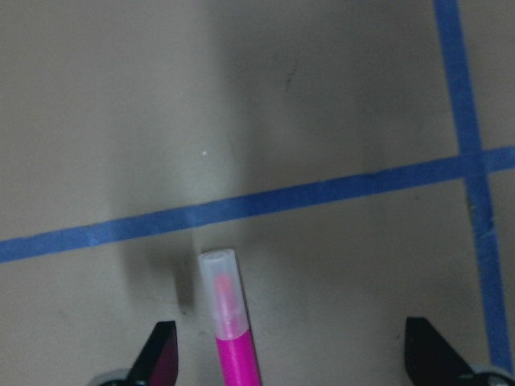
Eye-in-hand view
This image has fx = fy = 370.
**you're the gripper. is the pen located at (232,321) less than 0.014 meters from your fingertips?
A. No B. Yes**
A. No

